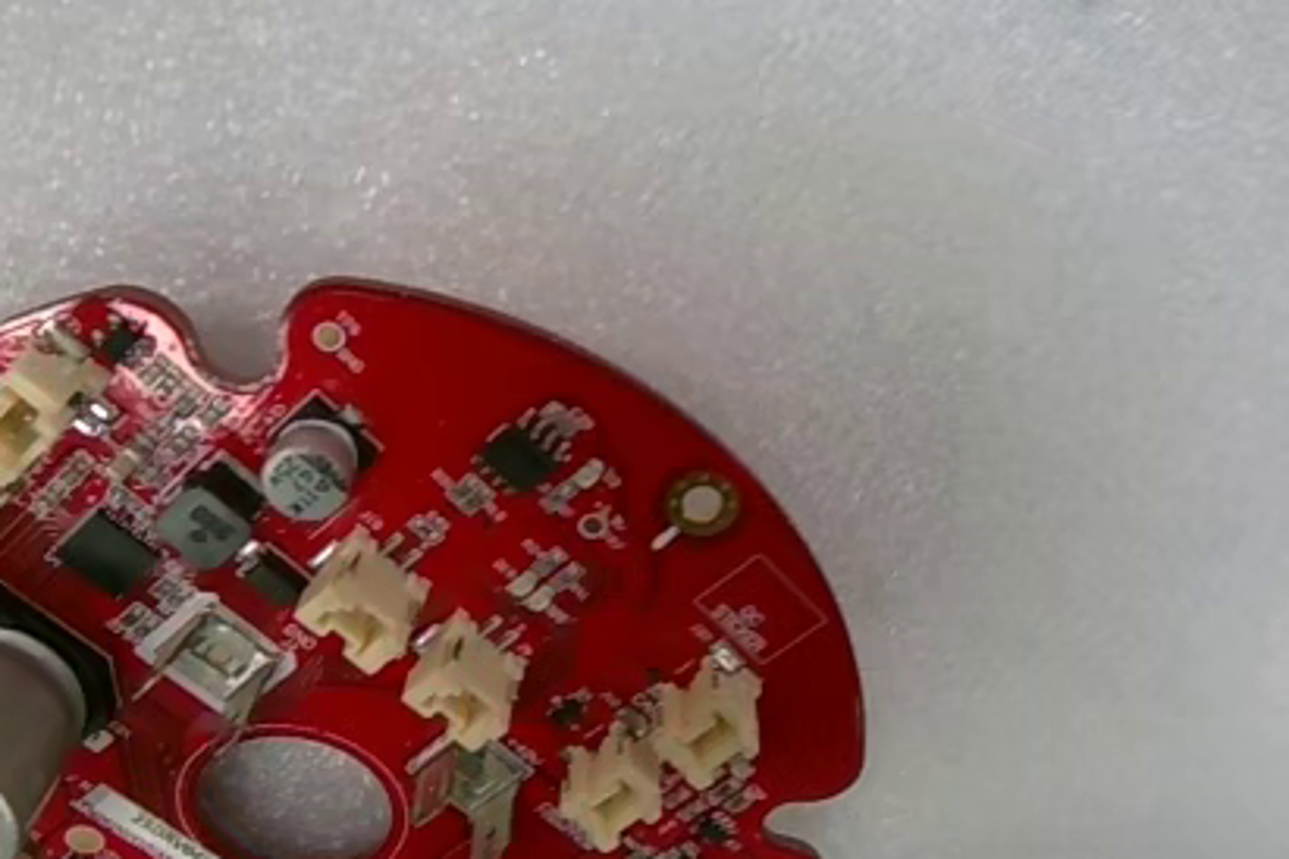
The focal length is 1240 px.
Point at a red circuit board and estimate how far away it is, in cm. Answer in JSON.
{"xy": [597, 584], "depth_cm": 10.3}
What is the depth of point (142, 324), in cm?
8.9
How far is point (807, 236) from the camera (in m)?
0.11
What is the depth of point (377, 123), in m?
0.10
